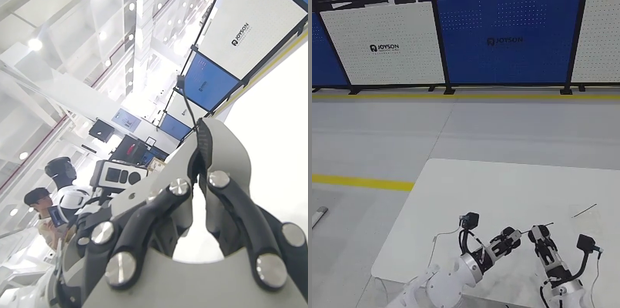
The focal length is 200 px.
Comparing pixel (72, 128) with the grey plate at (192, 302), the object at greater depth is pixel (72, 128).
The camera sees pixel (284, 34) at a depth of 1.6 meters.
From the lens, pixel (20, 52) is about 3.5 meters away.
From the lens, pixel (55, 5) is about 3.6 meters away.
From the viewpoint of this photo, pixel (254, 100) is 0.5 meters away.
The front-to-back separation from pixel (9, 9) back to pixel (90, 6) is 0.6 meters.
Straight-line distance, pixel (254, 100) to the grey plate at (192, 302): 0.5 meters.
